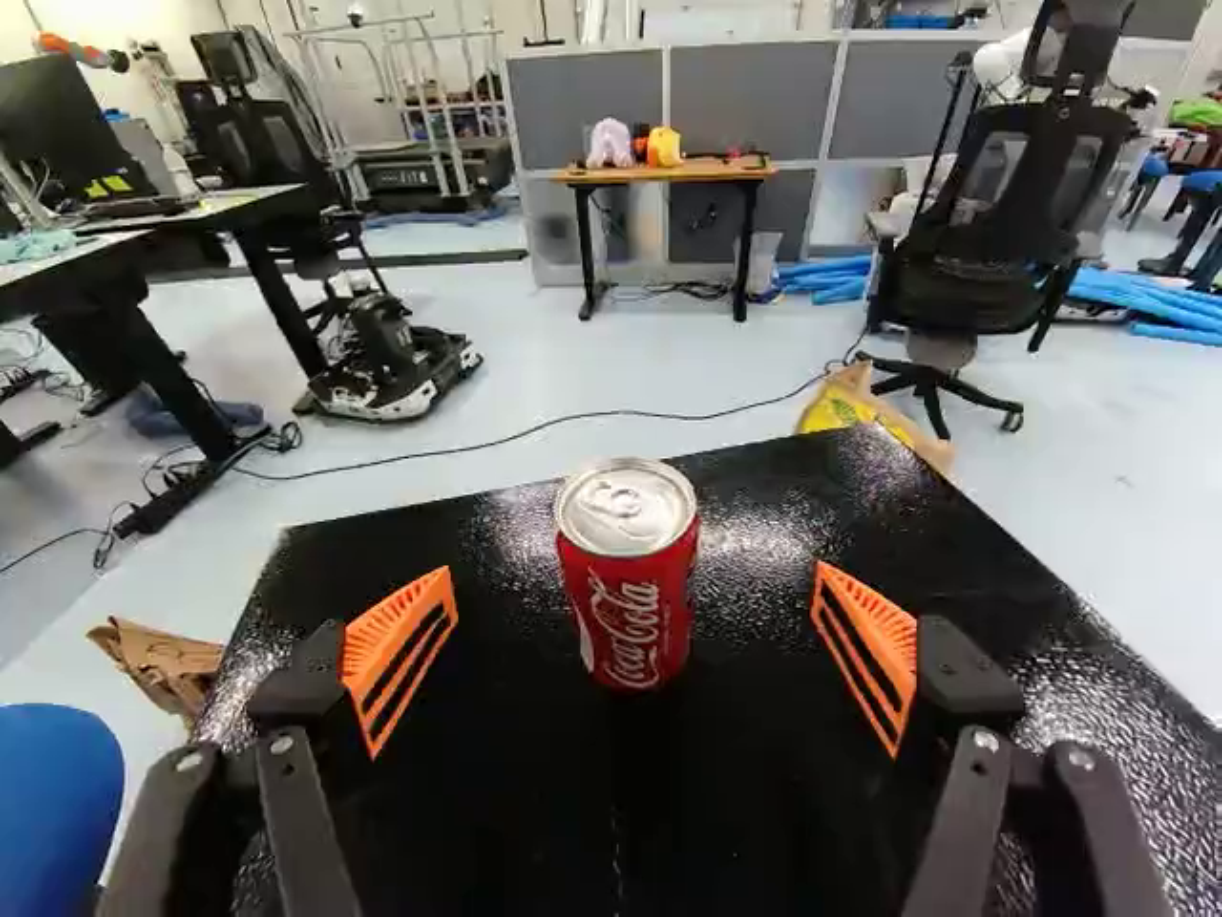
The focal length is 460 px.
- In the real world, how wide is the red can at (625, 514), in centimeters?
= 4.8
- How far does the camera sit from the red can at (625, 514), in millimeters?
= 168
